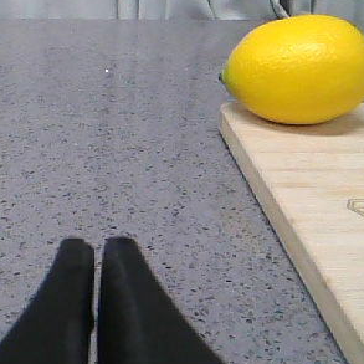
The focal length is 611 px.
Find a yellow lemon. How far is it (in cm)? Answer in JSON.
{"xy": [304, 68], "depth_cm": 34.7}
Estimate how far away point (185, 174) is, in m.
0.358
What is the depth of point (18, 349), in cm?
7.6
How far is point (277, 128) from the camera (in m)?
0.376
